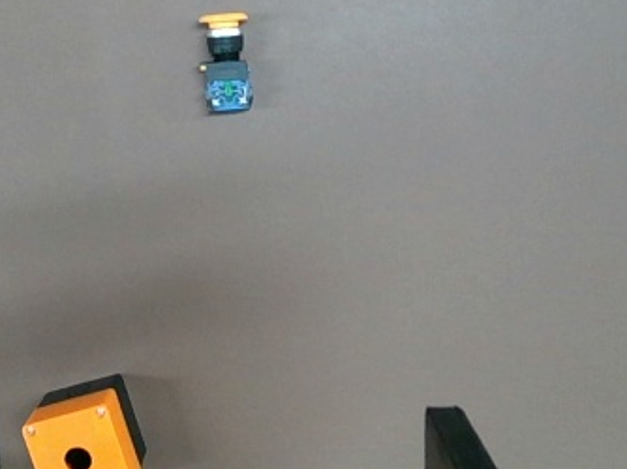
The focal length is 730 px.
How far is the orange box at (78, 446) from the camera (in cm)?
57.2
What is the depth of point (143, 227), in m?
0.615
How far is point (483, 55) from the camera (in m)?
0.594
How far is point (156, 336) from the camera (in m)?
0.626
